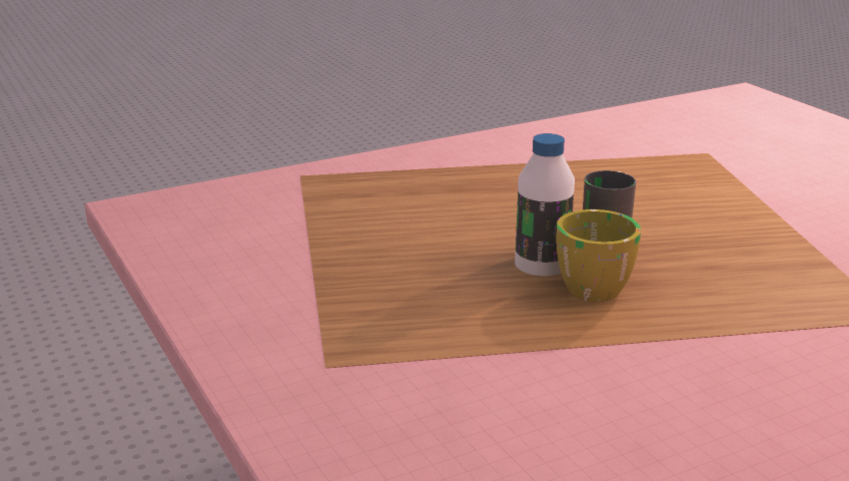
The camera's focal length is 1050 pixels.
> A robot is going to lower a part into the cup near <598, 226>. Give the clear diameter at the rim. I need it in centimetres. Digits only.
7
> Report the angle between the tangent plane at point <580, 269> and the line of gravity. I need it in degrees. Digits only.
9
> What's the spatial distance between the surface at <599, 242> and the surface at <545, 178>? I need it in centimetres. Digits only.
9
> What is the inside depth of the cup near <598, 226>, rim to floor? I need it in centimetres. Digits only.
6
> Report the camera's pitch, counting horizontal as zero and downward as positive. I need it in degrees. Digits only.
25
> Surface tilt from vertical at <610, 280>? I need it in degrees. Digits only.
14
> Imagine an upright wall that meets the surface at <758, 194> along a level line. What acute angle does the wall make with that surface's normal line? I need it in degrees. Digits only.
2
